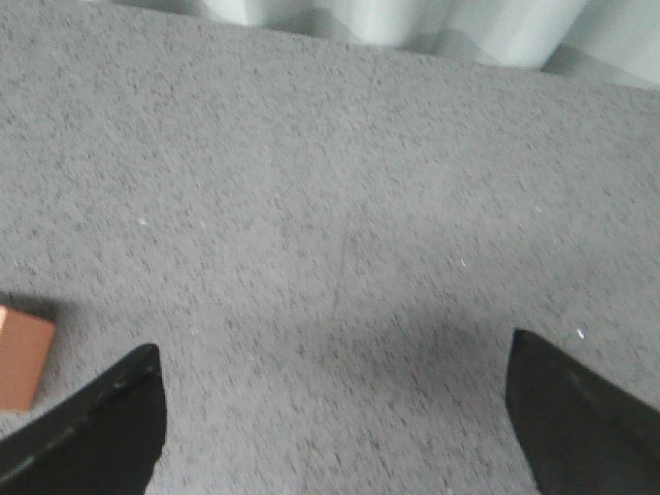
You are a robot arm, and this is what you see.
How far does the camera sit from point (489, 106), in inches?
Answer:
About 17.1 in.
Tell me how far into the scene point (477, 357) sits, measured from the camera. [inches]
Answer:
About 14.2 in.
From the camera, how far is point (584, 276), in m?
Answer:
About 0.386 m.
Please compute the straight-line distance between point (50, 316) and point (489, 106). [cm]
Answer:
About 37.7 cm.
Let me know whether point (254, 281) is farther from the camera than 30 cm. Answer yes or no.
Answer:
Yes.
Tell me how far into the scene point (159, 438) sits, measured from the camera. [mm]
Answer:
About 108 mm.
